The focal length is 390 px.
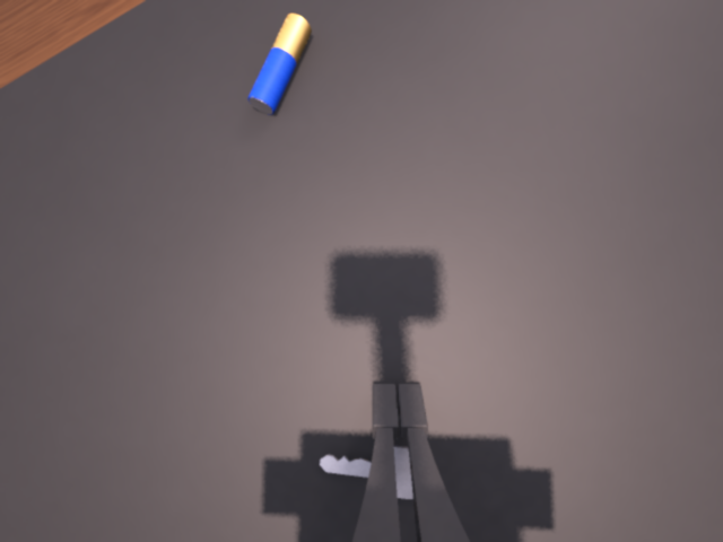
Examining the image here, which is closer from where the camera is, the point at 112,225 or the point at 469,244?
the point at 469,244

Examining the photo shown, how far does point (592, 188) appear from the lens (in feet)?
0.60

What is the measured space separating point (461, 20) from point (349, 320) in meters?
0.17

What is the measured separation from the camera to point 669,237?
0.18 metres

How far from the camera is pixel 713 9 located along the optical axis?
0.19m

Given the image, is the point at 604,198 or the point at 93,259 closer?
the point at 604,198

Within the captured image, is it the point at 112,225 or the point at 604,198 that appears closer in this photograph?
the point at 604,198

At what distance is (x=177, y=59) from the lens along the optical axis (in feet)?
0.72

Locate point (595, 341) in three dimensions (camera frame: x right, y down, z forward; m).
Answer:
(0.103, 0.031, 0.172)

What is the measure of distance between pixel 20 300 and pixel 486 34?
10.99 inches

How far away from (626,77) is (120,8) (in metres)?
1.35

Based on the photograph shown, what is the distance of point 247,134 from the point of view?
0.21 m

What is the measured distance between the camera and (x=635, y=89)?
190mm

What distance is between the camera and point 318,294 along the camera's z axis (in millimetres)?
188

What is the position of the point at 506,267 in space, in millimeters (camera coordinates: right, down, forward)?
(67, -2, 181)

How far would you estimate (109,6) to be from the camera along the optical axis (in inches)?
42.62

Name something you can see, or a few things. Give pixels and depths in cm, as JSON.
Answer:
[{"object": "key", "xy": [364, 466], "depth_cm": 17.1}, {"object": "battery", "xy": [280, 64], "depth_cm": 19.7}]

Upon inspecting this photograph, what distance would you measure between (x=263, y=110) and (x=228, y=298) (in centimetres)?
9.9
